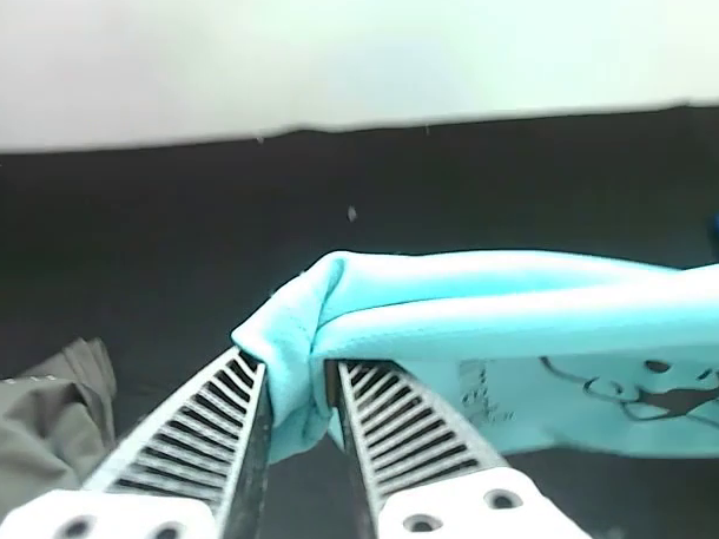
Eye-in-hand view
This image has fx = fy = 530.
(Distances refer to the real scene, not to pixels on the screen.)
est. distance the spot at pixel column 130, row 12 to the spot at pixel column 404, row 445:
56 centimetres.
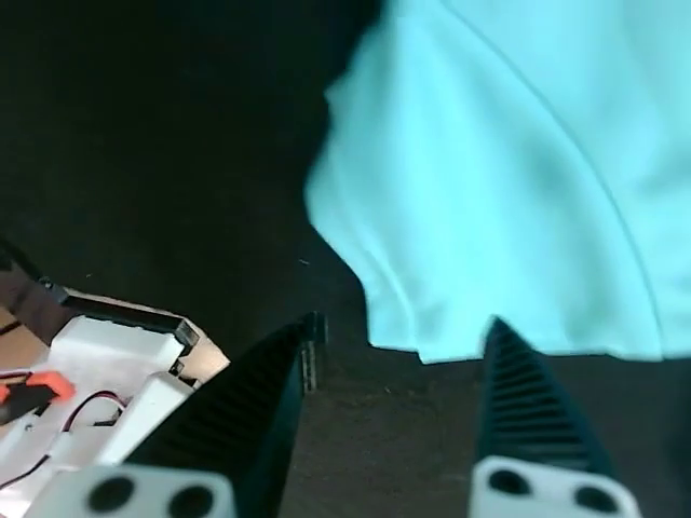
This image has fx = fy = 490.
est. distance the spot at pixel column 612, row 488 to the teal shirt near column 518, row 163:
9 centimetres.
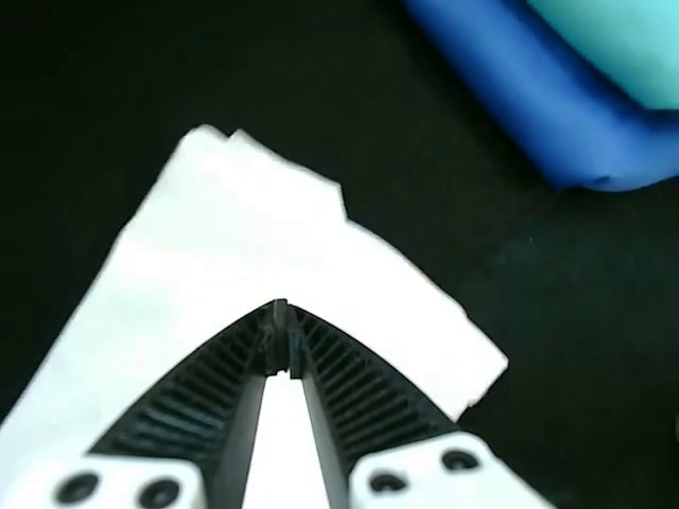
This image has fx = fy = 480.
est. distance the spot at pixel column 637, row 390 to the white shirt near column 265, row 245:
16 centimetres.
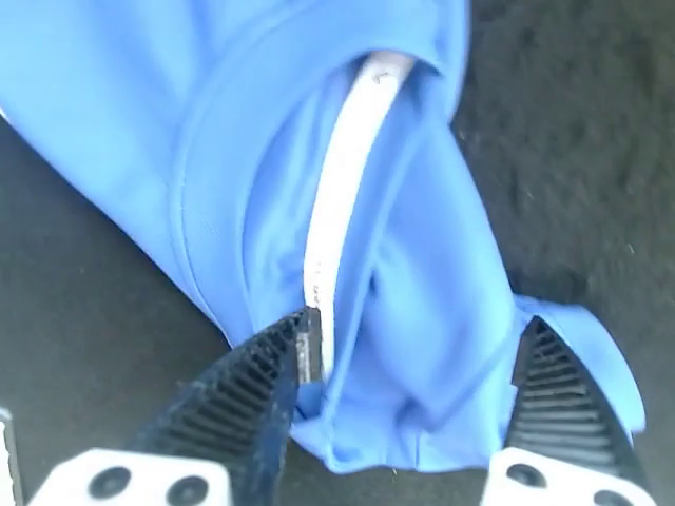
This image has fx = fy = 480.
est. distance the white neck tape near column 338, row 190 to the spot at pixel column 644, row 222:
11 centimetres.
